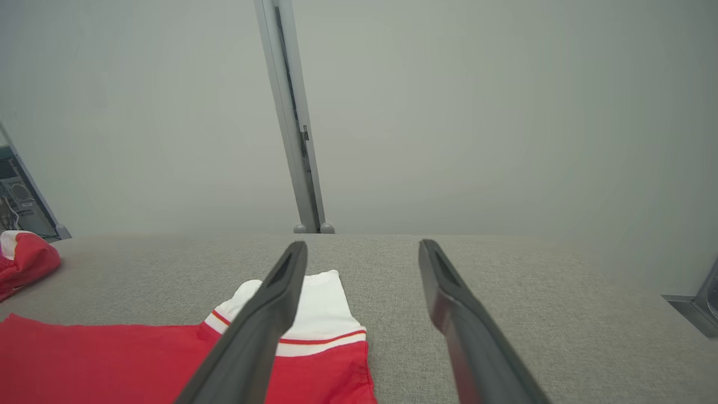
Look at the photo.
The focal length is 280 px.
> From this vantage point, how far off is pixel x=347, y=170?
Approx. 66.8 cm.
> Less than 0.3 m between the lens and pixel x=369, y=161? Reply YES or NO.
NO.
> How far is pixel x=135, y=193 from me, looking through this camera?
Approx. 81.1 cm.
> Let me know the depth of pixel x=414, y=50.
Approx. 52.8 cm.
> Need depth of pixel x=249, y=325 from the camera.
Approx. 6.9 cm.
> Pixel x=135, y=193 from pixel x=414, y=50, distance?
Approx. 85.8 cm.
